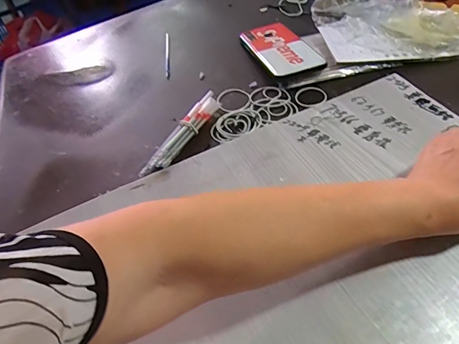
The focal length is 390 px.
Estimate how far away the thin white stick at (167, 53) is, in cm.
61.4
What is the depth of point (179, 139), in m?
0.471
